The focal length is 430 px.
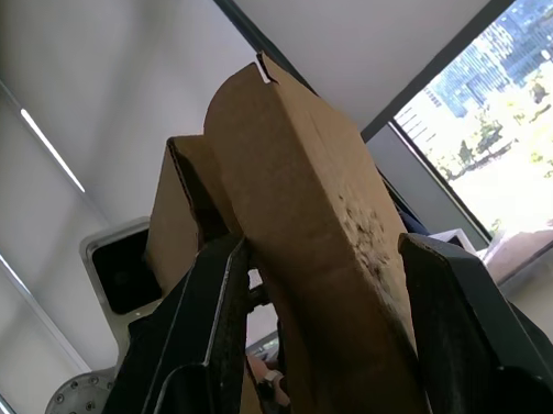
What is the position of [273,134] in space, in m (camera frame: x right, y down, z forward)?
(-0.001, -0.016, 0.096)

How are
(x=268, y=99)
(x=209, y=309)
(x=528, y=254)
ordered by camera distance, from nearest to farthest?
1. (x=209, y=309)
2. (x=268, y=99)
3. (x=528, y=254)

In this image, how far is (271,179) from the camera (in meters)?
0.10

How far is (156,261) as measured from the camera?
0.664ft

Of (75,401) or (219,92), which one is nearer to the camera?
(219,92)

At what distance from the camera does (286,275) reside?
0.09 m

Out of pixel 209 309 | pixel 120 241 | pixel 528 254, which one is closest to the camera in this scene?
pixel 209 309

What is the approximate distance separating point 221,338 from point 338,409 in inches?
1.34

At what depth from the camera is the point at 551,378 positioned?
0.06 metres

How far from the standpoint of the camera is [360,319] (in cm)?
8.5

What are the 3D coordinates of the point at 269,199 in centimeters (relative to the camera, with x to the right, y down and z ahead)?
(-0.1, -0.2, 9.5)

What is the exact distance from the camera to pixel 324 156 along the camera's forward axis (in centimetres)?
10.4

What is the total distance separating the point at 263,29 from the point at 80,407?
788 mm

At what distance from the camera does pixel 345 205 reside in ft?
0.32

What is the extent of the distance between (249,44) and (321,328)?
92.3 centimetres

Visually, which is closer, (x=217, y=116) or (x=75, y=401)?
(x=217, y=116)

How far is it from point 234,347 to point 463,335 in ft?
0.13

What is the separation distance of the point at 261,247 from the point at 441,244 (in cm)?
3.8

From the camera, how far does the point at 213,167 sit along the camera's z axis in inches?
4.59

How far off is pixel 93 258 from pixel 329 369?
0.529ft

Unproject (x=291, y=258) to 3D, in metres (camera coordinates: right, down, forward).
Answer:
(0.003, 0.011, 0.092)

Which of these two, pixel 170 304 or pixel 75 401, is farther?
pixel 75 401

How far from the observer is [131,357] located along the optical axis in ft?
0.21
